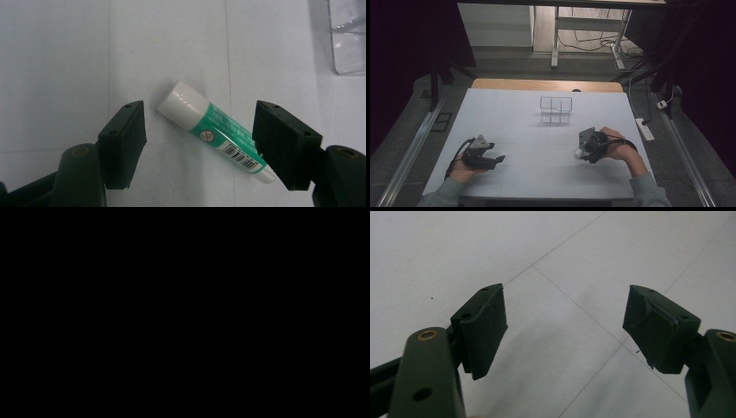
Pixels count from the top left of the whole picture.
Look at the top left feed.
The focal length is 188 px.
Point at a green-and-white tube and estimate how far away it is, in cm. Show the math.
Pixel: (217, 129)
Edges: (212, 147), (231, 119)
Size in the image = √((231 − 212)² + (147 − 119)²) = 34 px
True size ≈ 2.3 cm
Distance from the camera = focal length × true size ÷ size in the image = 188 × 2.3 ÷ 34 = 12.7 cm
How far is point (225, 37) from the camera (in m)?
0.15
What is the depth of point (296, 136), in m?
0.07
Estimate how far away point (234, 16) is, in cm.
15.7
